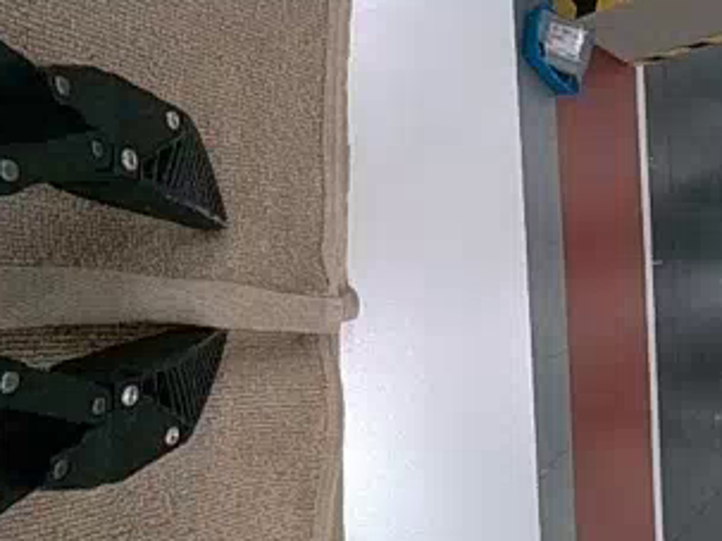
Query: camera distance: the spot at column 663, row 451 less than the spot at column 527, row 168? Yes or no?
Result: no
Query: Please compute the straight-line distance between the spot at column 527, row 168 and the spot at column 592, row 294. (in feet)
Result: roughly 2.2 feet
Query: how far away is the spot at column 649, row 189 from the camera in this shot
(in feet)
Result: roughly 8.7 feet
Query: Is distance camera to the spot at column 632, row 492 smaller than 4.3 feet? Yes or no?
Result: no
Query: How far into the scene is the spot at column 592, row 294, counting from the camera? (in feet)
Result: roughly 7.1 feet
